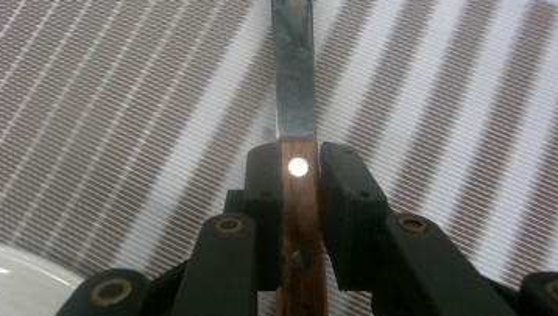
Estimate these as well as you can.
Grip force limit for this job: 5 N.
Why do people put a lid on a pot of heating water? To make it boil faster
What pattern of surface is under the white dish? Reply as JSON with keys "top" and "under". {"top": "white dish", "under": "striped surface"}
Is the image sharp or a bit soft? A bit soft
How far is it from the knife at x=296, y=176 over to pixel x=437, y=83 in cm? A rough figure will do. 8 centimeters
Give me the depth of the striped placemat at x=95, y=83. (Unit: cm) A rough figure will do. 13 centimeters
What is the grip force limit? The grip force limit is 5 N.
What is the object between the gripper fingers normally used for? Cutting food
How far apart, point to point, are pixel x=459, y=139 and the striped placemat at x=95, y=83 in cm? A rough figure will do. 14 centimeters
